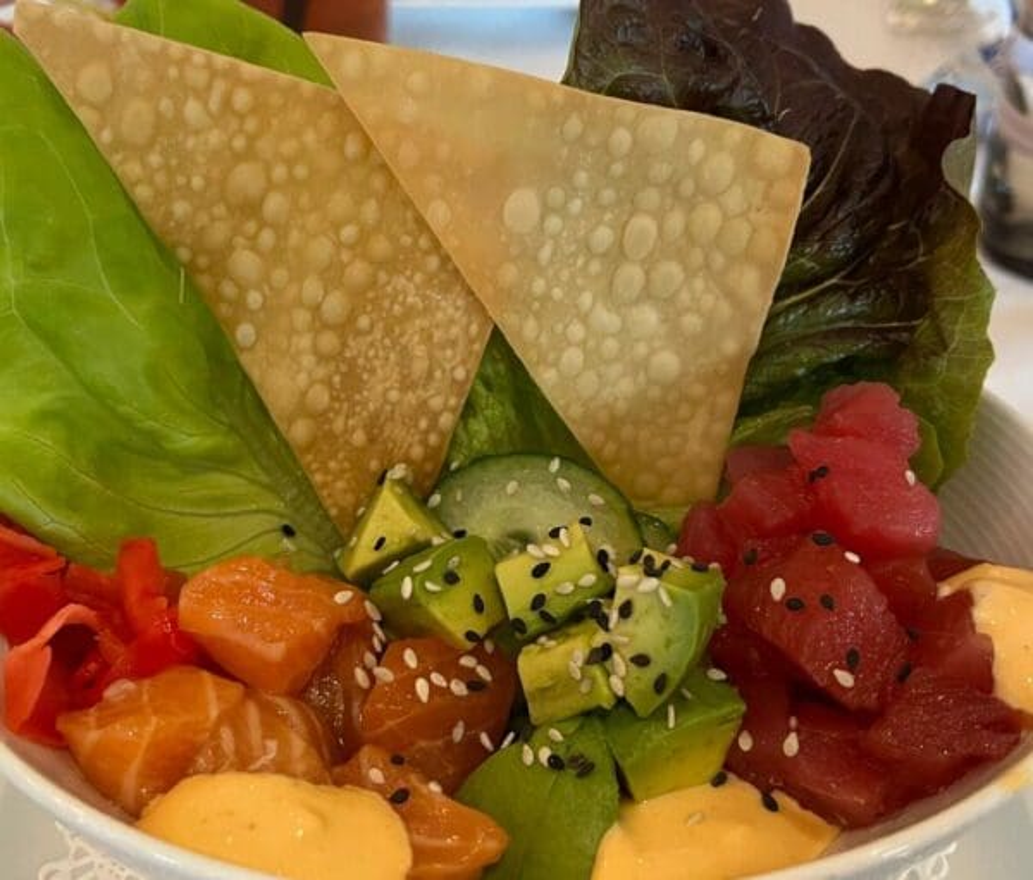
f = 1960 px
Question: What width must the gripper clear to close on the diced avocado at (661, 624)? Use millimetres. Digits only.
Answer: 16

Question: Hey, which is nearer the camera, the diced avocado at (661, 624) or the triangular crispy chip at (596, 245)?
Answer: diced avocado

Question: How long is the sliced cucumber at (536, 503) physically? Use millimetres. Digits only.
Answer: 38

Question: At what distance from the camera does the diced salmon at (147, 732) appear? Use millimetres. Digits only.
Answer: 312

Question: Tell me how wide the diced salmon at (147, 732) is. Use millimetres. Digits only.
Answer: 19

